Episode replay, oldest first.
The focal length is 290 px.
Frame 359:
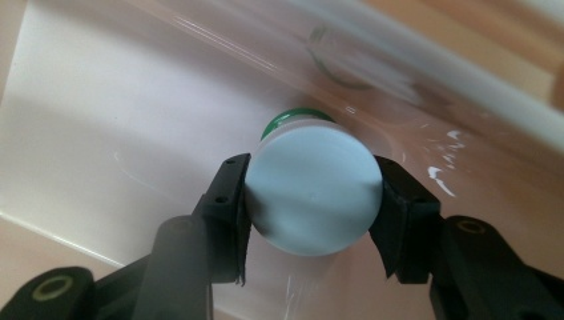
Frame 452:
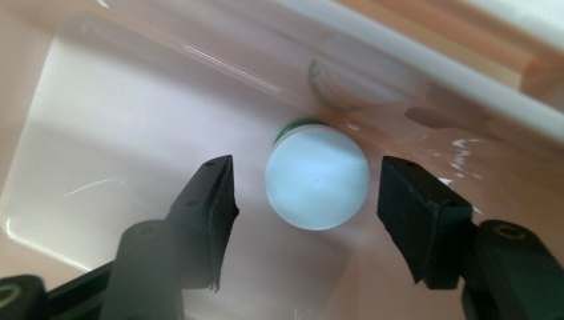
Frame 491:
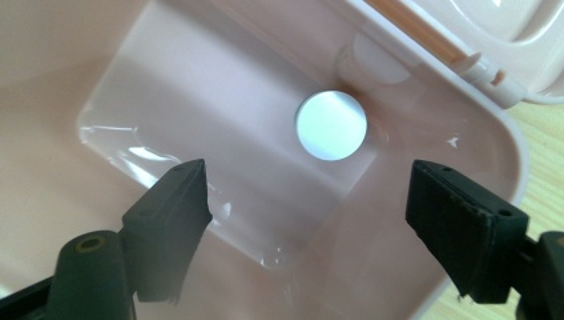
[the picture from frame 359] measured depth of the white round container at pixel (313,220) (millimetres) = 86
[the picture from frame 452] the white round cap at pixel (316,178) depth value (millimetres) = 110
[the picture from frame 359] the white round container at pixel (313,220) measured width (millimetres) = 41
